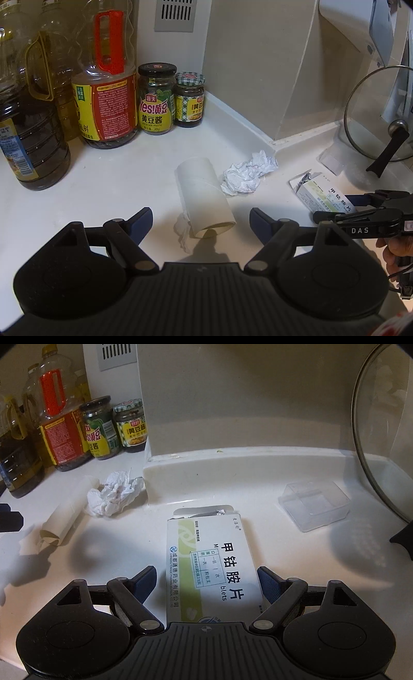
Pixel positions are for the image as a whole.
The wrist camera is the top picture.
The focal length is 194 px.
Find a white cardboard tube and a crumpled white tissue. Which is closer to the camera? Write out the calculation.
White cardboard tube: at (205, 197), depth ≈ 22.0 cm
Crumpled white tissue: at (248, 174), depth ≈ 25.5 cm
Depths: 22.0 < 25.5
Answer: white cardboard tube
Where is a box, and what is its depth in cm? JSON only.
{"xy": [324, 197], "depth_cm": 24.5}
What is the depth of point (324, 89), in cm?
26.6
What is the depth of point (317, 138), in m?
0.348
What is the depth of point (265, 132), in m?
0.286
